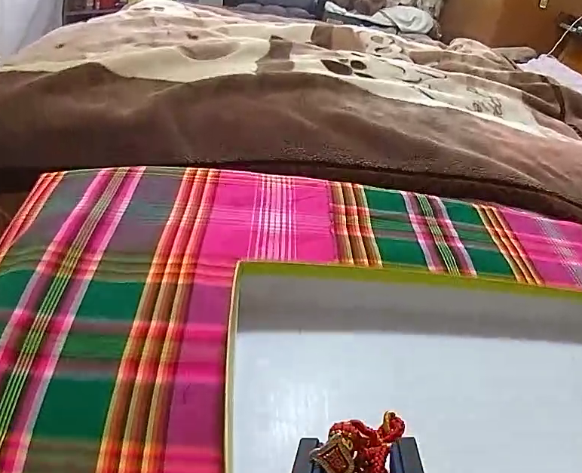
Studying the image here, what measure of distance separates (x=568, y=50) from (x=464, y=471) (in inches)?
96.15

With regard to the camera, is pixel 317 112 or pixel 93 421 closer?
pixel 93 421

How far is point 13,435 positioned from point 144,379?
7.4 centimetres

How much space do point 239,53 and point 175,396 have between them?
0.885 metres

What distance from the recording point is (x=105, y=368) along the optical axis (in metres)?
0.219

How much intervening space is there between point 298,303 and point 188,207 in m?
0.141

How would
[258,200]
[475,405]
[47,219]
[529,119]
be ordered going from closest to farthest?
1. [475,405]
2. [47,219]
3. [258,200]
4. [529,119]

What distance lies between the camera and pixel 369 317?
269mm

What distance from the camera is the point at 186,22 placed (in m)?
1.200

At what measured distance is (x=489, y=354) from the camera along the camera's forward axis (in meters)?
0.259

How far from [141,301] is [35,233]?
11.3cm

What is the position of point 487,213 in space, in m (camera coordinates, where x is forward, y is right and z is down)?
(0.422, 0.188, -0.027)

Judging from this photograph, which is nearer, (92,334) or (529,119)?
(92,334)

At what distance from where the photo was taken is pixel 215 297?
27.5cm

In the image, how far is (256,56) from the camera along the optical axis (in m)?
0.980

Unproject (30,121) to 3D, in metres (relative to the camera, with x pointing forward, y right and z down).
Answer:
(0.619, -0.400, -0.193)

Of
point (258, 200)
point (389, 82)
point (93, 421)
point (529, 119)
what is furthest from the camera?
point (529, 119)

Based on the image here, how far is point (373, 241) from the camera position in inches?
13.72

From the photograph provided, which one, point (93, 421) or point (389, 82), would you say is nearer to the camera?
point (93, 421)

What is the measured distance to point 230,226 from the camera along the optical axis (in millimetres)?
342

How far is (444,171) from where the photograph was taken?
2.336 ft

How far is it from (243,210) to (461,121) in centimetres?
68.8

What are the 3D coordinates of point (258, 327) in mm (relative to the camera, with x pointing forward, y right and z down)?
(256, -18, 50)
